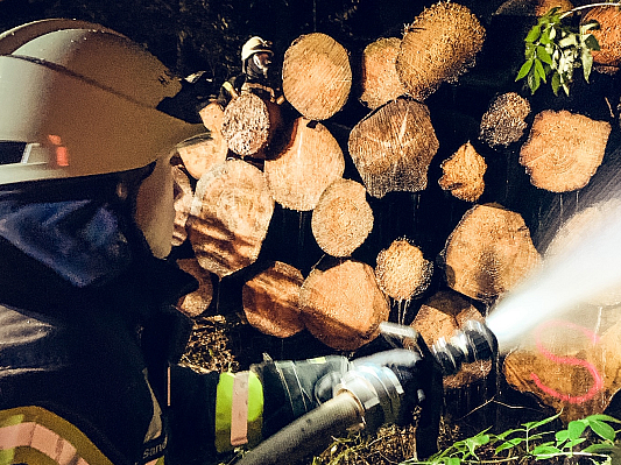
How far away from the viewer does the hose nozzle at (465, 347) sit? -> About 89.8 cm.
